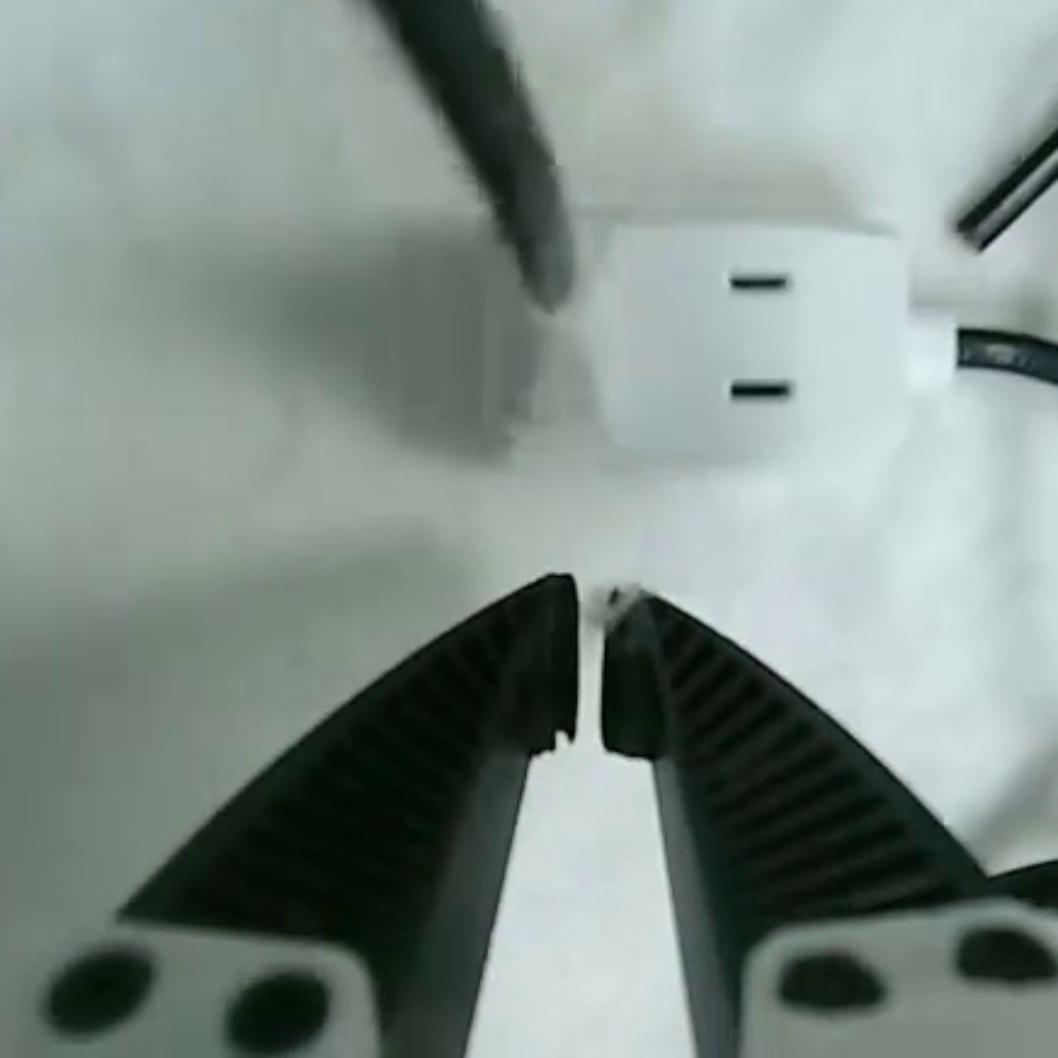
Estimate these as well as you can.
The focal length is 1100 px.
Operator: Measure the white plug at x=743, y=340 for me, longest side.
1. 9.0 cm
2. 4.8 cm
Robot: 2. 4.8 cm
Operator: Measure the width of the white plug at x=743, y=340 from the image.
1. 1.3 cm
2. 2.9 cm
3. 1.9 cm
Robot: 2. 2.9 cm
Operator: Distance of the white plug at x=743, y=340 from the lens?
1. 22.9 cm
2. 38.6 cm
3. 13.6 cm
4. 8.1 cm
Robot: 3. 13.6 cm
